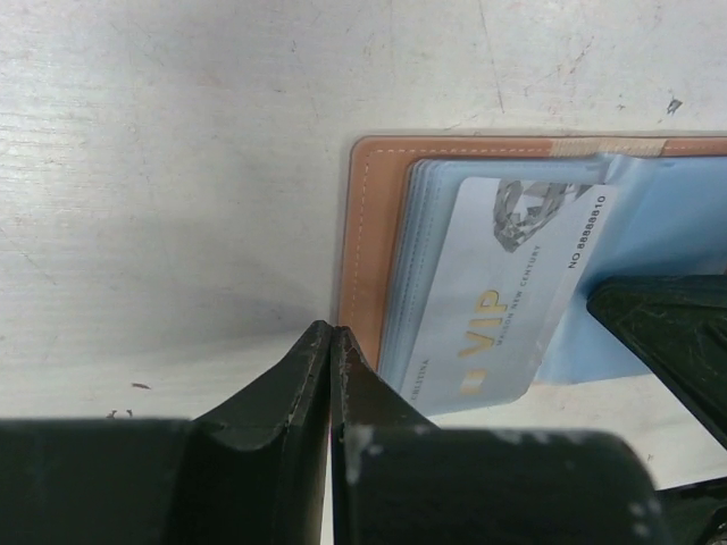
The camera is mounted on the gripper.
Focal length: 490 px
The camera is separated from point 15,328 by 0.127 meters.
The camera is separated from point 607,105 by 0.148 meters.
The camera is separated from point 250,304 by 0.146 meters.
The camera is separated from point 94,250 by 0.123 meters.
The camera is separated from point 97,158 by 0.112 meters.
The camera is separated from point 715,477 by 0.329 meters.
